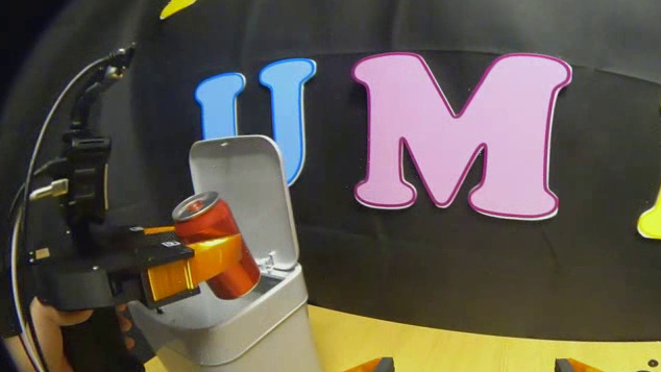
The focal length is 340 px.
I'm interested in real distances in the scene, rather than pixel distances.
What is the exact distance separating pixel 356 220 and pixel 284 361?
0.327 meters

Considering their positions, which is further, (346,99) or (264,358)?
(346,99)

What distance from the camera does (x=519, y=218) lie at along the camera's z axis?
0.460m

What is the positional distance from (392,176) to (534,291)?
13.72 inches

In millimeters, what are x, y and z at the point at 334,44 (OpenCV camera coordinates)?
(-18, -285, 555)

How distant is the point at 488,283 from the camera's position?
52.2 cm

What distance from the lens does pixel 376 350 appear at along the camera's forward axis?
0.581 metres

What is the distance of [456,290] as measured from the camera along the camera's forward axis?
55.9 cm

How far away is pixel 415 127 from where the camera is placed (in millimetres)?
509

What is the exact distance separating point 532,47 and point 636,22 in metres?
0.202

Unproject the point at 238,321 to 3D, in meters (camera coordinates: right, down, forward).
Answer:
(-0.102, 0.139, 0.296)

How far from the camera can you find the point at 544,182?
1.399 feet

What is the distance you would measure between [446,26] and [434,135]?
0.210 meters

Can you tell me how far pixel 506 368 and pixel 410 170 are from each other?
1.458 ft

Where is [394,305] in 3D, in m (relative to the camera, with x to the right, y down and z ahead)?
(0.122, 0.281, 0.642)

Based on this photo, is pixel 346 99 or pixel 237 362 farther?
pixel 346 99

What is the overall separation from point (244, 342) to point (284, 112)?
1.496ft

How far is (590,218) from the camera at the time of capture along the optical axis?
40.1 cm

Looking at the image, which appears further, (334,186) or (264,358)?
(334,186)

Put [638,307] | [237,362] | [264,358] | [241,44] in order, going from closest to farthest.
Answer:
[237,362] < [264,358] < [638,307] < [241,44]

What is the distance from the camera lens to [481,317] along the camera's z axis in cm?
55.1

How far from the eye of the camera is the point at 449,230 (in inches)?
20.83

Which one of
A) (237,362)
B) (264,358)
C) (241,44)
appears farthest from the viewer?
(241,44)
